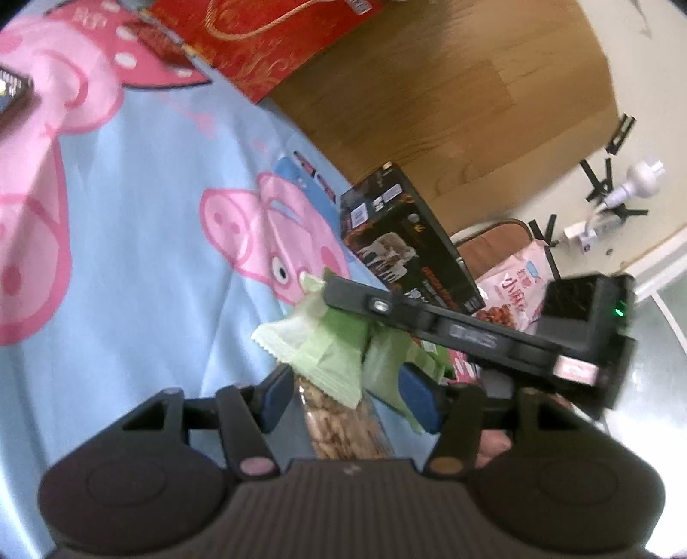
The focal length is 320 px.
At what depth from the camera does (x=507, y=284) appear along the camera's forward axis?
563 millimetres

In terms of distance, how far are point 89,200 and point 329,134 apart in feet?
1.36

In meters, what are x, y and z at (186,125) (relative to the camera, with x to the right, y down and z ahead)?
(-0.121, -0.125, 0.188)

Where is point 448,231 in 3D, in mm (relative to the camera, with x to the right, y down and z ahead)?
(189, -126, 598)

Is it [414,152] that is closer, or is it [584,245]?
[414,152]

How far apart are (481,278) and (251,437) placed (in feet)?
1.96

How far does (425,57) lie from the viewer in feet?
1.20

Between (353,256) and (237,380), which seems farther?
(353,256)

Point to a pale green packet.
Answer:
(320,348)

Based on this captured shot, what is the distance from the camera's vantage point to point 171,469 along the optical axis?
0.05 metres

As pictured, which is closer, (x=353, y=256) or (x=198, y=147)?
(x=198, y=147)

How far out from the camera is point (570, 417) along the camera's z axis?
0.228 ft

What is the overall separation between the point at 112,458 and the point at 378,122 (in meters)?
0.51

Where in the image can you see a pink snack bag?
(515, 293)

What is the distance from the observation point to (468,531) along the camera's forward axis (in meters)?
0.04

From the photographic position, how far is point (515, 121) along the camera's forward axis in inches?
16.36

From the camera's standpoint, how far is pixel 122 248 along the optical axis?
0.377 ft

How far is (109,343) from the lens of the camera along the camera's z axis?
0.312 feet

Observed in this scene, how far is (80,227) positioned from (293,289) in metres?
0.14
